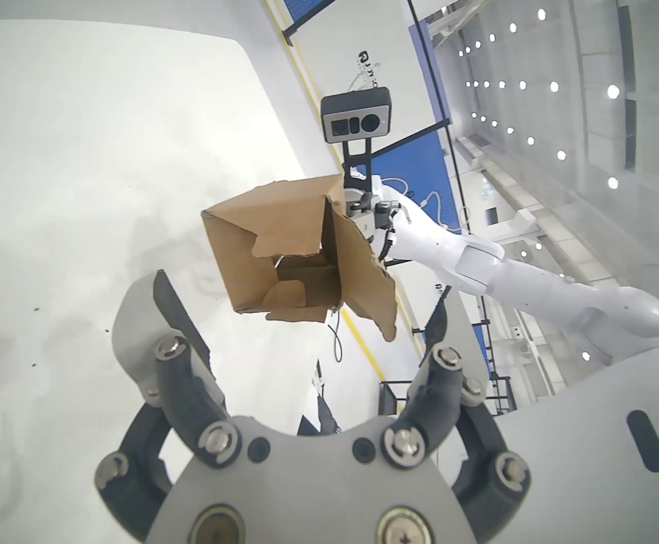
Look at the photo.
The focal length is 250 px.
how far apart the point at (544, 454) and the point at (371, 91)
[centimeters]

Roughly 48.7 centimeters.

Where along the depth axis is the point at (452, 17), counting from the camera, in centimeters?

Maybe 395.2 centimeters.

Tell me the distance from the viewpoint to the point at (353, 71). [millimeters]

About 2309 millimeters.

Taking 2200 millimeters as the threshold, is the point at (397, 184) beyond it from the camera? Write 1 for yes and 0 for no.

1

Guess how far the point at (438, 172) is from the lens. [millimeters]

Estimated at 2599 millimeters.

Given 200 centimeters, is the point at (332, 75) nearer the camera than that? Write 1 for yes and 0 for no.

0

